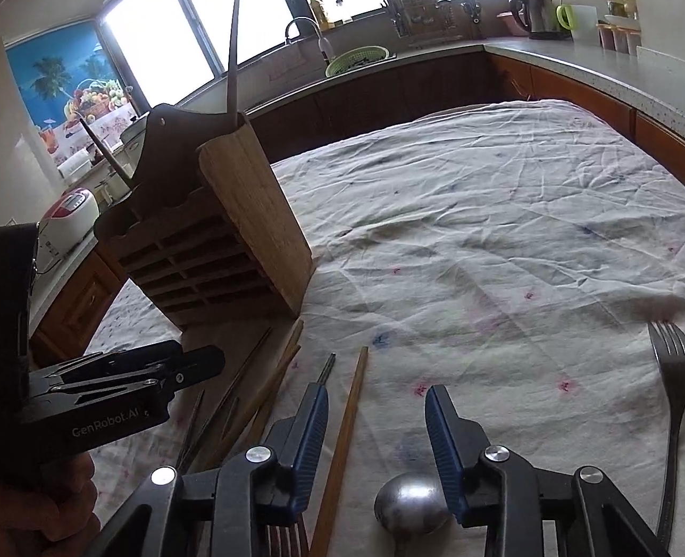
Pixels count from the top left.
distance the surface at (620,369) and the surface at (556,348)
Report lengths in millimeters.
39 mm.

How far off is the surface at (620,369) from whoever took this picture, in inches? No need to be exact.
5 in.

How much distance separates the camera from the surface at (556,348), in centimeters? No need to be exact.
14 cm.

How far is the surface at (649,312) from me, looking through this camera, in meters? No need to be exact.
0.13 m.

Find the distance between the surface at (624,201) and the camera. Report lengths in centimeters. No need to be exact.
19 cm.

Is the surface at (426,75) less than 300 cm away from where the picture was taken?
Yep.

